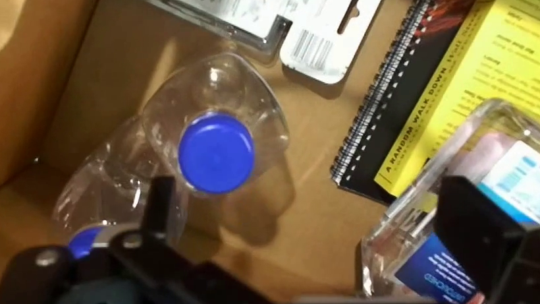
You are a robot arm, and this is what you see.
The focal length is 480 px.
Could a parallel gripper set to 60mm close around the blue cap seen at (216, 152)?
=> Yes.
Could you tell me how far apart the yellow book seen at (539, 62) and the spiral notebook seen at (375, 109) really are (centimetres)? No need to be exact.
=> They're about 11cm apart.
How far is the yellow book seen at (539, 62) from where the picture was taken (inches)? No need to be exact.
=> 12in from the camera.
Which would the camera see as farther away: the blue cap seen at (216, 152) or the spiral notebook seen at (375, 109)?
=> The spiral notebook is the farther one.
